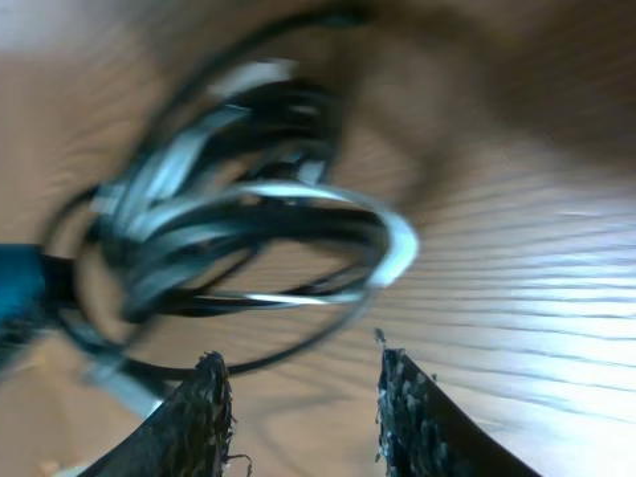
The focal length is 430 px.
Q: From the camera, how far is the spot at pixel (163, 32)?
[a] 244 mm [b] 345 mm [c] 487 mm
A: a
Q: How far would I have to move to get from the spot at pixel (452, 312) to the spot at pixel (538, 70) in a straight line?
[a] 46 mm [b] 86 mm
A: b
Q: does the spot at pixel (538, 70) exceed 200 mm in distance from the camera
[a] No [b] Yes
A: a
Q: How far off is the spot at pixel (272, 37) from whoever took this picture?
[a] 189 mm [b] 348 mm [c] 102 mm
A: a
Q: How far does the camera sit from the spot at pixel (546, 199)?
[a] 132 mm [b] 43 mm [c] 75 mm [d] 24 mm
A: a
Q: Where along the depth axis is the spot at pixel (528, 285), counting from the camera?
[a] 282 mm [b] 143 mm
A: b
